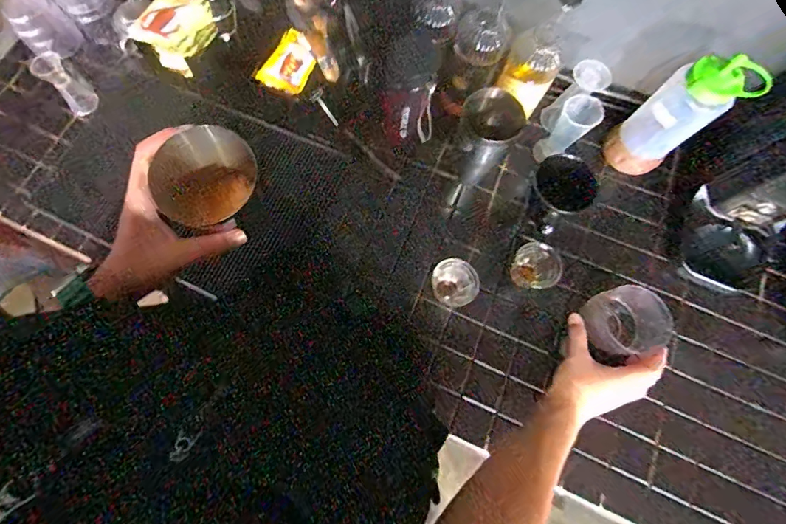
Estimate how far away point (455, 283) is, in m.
0.59
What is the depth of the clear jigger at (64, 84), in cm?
71.9
